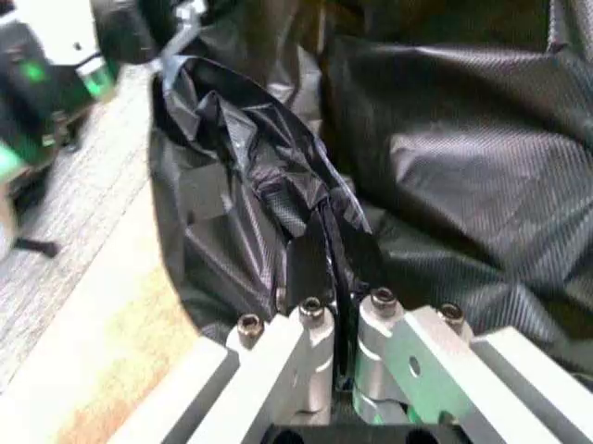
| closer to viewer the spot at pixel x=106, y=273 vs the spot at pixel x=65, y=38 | spot at pixel x=65, y=38 |
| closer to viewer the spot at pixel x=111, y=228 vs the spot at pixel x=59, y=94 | spot at pixel x=59, y=94 |
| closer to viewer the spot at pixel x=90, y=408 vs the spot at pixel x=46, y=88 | spot at pixel x=46, y=88 |
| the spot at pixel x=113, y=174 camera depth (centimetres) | 78.0 |
